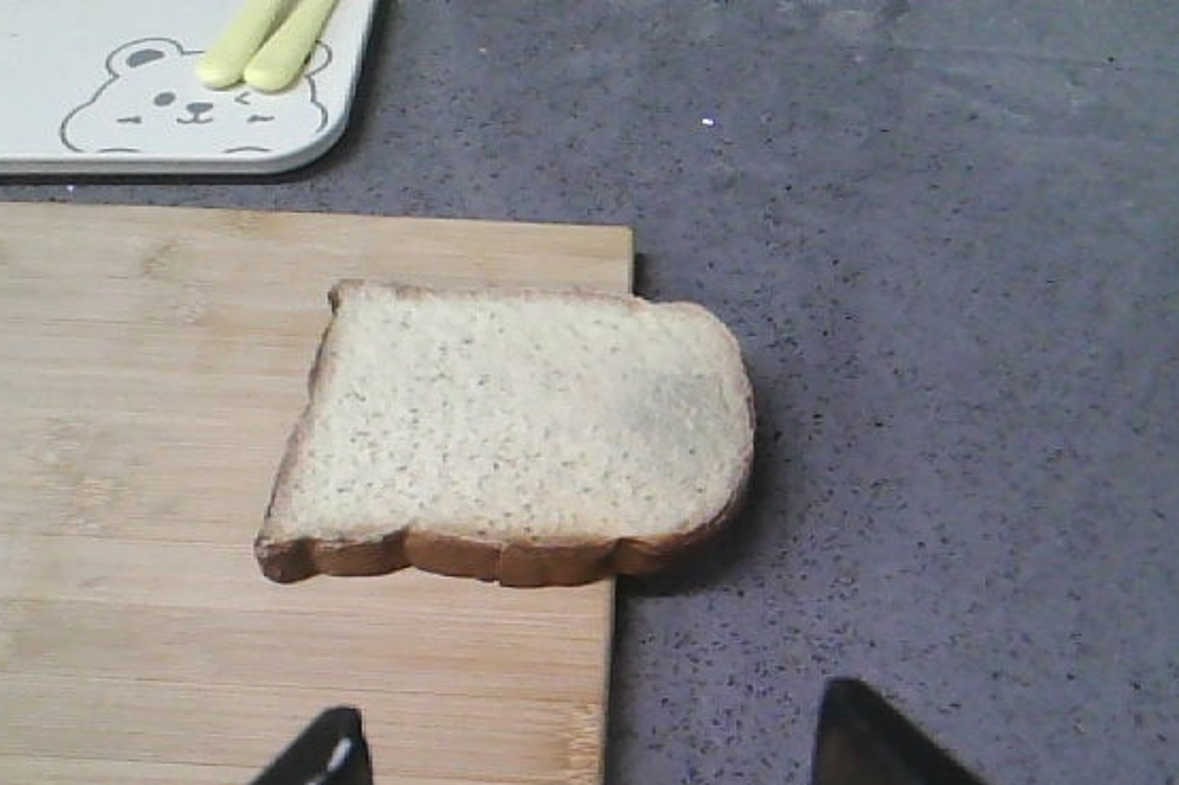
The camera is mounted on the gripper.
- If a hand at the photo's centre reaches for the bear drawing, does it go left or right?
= left
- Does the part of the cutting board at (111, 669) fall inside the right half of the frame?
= no
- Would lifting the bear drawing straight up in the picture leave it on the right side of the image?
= no
